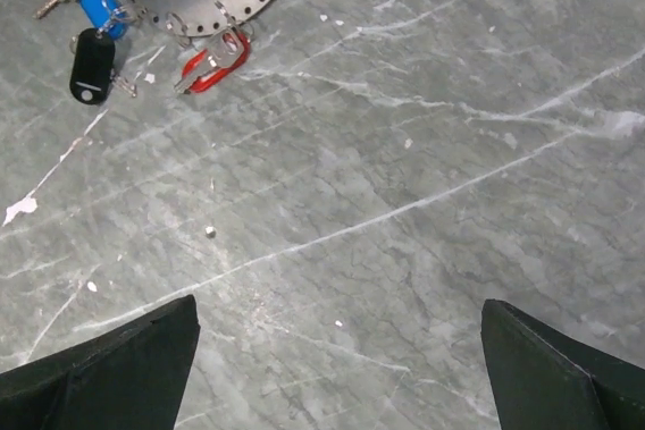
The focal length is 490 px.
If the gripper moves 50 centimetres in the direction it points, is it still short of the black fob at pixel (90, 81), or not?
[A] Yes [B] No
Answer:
B
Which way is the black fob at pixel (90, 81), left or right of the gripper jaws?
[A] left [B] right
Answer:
A
